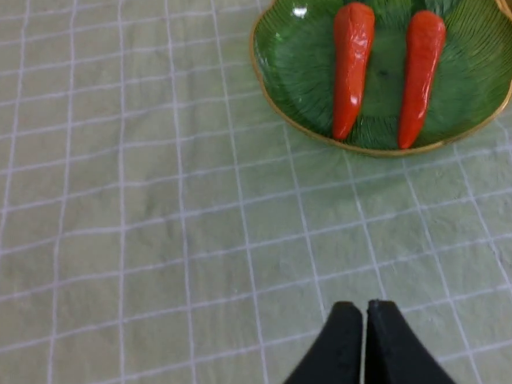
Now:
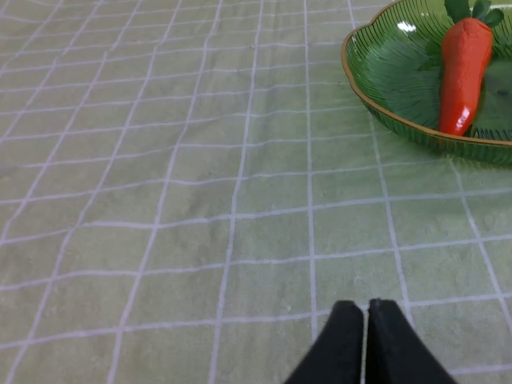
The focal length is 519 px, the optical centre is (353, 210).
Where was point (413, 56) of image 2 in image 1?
[310, 30]
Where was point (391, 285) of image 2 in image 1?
[305, 265]
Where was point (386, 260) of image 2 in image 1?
[300, 244]
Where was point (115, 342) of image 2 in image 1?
[118, 330]
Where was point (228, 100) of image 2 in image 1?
[153, 87]
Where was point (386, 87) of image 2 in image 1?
[290, 71]
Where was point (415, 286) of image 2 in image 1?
[321, 264]
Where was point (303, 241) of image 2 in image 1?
[239, 233]
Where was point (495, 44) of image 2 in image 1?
[379, 14]
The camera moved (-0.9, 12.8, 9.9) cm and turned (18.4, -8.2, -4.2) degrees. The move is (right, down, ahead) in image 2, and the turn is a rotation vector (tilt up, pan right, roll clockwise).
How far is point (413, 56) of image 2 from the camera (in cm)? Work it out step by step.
Match in image 1: (310, 30)
Lens distortion: small
Without the rotation = (310, 30) rotated by (-18.4, 8.2, 4.2) degrees = (392, 204)
Disparity in y = 204 − 56 = 148 px
Pixels from centre = 204 − 210 = -6 px
Depth = (focal length × move down − pixels from centre × move ahead) / disparity = (519 × 12.8 − (-6) × 9.9) / 148 = (6643.2 − (-59.4)) / 148 = 6702.6 / 148 = 45.3 cm
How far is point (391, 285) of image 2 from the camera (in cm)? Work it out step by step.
Match in image 1: (305, 265)
Lens distortion: small
Without the rotation = (305, 265) rotated by (-18.4, 8.2, 4.2) degrees = (368, 444)
Disparity in y = 444 − 285 = 159 px
Pixels from centre = 444 − 210 = 234 px
Depth = (focal length × move down − pixels from centre × move ahead) / disparity = (519 × 12.8 − 234 × 9.9) / 159 = (6643.2 − 2316.6) / 159 = 4326.6 / 159 = 27.2 cm
